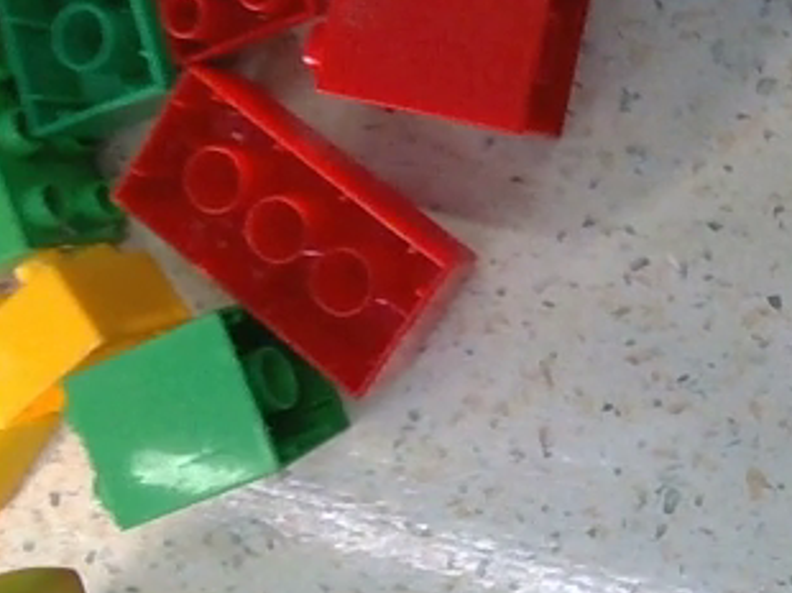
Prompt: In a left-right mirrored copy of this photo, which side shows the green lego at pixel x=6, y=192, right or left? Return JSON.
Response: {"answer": "right"}

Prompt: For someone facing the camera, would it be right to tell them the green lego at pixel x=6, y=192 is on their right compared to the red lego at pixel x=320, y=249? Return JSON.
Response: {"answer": "yes"}

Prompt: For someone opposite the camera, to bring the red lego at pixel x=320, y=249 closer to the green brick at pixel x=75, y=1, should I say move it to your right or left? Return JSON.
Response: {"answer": "right"}

